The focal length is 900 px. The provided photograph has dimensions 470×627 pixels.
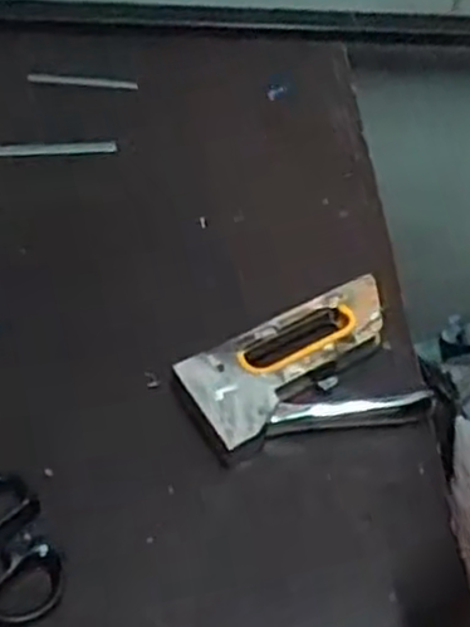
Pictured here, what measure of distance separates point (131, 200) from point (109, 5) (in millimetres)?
276

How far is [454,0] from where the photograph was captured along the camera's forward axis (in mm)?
946

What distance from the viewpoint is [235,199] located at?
0.80 meters

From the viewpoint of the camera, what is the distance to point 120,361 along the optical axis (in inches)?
27.29

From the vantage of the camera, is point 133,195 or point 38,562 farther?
point 133,195

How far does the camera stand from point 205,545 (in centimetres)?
58.6

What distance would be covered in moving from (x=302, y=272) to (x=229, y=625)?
30.3cm

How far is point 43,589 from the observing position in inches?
22.24

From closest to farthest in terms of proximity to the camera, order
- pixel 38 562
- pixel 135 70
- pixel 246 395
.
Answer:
pixel 38 562 < pixel 246 395 < pixel 135 70

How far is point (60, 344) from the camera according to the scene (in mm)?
692

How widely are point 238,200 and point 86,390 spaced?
0.727 ft

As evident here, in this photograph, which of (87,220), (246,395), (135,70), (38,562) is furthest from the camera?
(135,70)

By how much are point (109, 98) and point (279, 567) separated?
48.8 centimetres

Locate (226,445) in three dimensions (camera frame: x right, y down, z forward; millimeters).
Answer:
(-5, 88, 620)

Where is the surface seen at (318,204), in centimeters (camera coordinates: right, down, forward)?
(7.4, -9.7, 78.6)

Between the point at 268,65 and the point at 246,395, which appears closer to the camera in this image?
the point at 246,395

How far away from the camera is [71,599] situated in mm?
564

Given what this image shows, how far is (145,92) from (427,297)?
0.65 m

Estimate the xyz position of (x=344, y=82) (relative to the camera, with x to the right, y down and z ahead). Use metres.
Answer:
(0.113, -0.238, 0.902)

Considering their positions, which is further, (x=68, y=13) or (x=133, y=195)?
(x=68, y=13)

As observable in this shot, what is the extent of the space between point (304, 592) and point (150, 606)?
0.09m

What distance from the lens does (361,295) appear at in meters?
0.69

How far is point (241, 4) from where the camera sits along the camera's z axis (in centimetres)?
93.7
